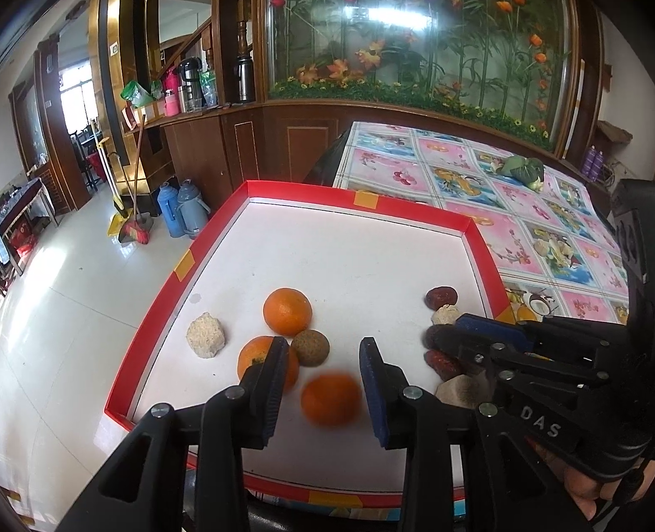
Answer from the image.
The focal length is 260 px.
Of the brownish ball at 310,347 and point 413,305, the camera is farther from point 413,305.
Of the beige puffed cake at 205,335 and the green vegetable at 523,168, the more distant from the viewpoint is the green vegetable.
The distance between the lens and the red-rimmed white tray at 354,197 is 26.5 cm.
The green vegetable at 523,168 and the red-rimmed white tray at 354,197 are 47.2 cm apart.
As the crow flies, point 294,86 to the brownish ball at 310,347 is 142.5 cm.
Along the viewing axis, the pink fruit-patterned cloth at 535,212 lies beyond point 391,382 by 26.9 cm.
